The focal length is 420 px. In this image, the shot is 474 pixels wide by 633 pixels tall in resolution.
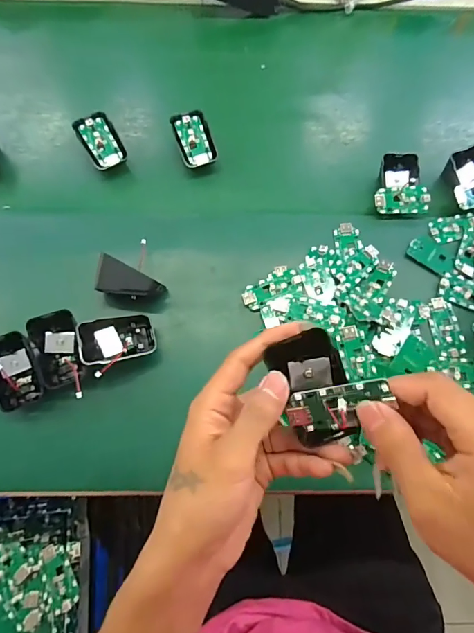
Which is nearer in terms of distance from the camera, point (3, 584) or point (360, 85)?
point (3, 584)

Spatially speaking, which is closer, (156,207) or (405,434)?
(405,434)

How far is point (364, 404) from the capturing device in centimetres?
23.9

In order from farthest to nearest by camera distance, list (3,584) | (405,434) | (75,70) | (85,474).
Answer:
(75,70) → (3,584) → (85,474) → (405,434)

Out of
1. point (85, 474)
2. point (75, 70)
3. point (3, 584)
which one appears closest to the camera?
point (85, 474)

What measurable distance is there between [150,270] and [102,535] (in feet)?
0.940

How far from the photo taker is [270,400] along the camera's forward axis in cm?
25.2

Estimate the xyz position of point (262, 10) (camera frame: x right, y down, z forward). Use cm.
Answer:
(3.9, -47.1, 62.5)

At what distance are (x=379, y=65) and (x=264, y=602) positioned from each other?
81.7 cm

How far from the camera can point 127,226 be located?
0.524m

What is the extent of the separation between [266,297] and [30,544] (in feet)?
1.218

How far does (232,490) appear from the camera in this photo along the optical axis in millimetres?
239

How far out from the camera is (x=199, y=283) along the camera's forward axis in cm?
46.6

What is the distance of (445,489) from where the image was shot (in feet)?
0.705

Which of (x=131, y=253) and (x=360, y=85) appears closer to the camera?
(x=131, y=253)

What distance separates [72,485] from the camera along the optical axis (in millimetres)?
414

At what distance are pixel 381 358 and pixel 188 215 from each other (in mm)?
297

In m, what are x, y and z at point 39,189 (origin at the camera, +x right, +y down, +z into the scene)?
(-0.244, -0.158, 0.529)

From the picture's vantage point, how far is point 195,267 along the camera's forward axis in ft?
1.555

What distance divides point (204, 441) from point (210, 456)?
11 mm

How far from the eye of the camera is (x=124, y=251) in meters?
0.505

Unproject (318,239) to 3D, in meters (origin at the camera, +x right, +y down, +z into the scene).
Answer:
(0.096, -0.090, 0.484)

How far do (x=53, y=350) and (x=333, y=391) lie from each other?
0.958 feet
